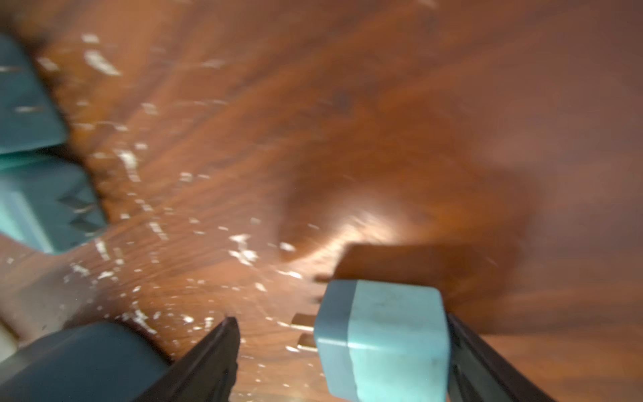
In the left-right direction, how far is the teal plug @ x=380, y=339 from the fingers, in cm?
It's 1.7 cm right.
